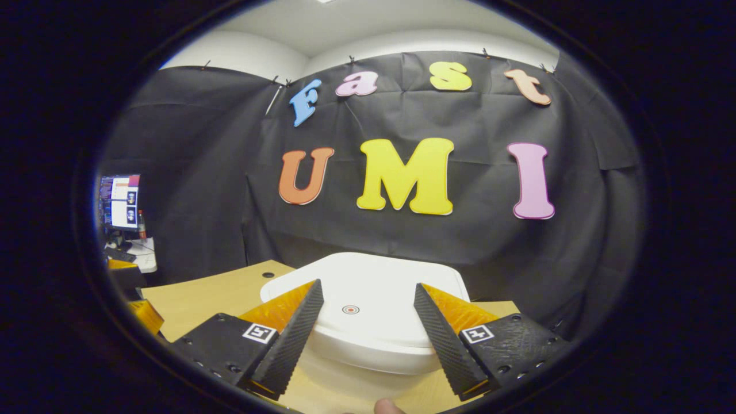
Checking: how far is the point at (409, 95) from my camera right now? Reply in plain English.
The point at (409, 95) sits about 613 mm away.
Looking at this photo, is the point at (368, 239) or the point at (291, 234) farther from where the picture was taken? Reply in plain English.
The point at (291, 234), I'd say.
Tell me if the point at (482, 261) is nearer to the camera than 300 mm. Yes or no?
no
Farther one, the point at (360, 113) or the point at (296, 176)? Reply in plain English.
The point at (296, 176) lies farther out.
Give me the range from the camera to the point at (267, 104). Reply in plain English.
Roughly 883 mm.
